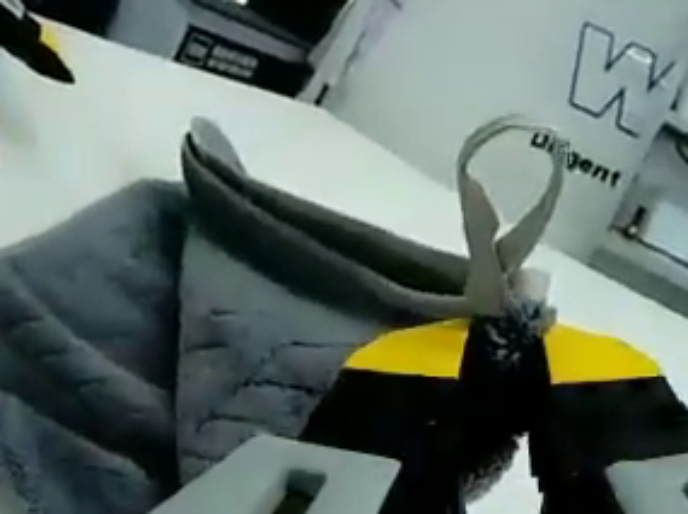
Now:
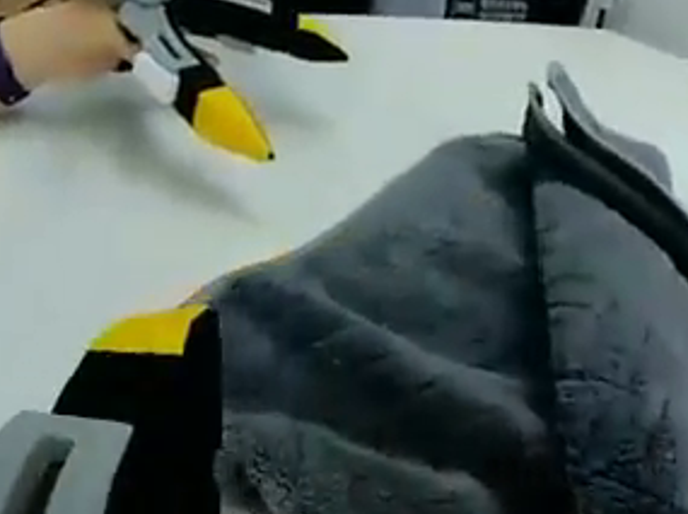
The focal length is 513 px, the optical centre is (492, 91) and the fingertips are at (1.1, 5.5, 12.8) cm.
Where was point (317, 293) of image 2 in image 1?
[20, 289]
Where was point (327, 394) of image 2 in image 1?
[23, 373]
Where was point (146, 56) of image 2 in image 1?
out of view
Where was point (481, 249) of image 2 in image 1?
[154, 283]
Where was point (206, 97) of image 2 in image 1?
out of view
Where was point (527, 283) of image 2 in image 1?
[174, 317]
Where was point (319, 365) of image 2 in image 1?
[17, 349]
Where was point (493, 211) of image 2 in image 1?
[168, 252]
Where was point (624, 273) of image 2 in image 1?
[260, 323]
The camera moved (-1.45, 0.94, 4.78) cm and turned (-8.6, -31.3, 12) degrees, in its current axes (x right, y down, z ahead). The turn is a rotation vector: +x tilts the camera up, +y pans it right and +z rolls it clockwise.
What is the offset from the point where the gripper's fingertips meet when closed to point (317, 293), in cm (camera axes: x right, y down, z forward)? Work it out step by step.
Same point in image 1: (20, 289)
Lens distortion: too large to triangulate
Depth: about 17.8 cm
Right of the camera: about -6.7 cm
Down from the camera: about 7.8 cm
Offset = (right, down, depth) - fingertips = (-6.7, 7.8, 17.8) - (1.1, 5.5, 12.8) = (-7.8, 2.3, 5.0) cm
Between the fingers? no
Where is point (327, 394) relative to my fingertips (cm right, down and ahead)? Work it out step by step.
Same point in image 1: (23, 373)
Lens distortion: too large to triangulate
Depth: about 13.3 cm
Right of the camera: about -5.1 cm
Down from the camera: about 9.4 cm
Offset = (right, down, depth) - fingertips = (-5.1, 9.4, 13.3) - (1.1, 5.5, 12.8) = (-6.2, 3.9, 0.5) cm
Between the fingers? no
